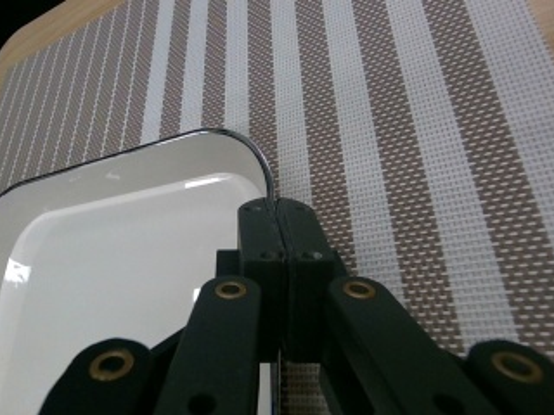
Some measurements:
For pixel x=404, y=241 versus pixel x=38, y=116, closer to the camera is pixel x=404, y=241.
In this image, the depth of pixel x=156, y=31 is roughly 19.9 cm.
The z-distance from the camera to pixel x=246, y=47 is 16.4 cm.
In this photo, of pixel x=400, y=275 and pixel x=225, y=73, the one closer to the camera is pixel x=400, y=275.
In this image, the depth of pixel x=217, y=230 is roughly 12.2 cm.
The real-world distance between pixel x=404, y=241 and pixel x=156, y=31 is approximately 17.2 cm.
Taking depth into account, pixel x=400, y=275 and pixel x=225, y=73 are 11.2 cm apart.
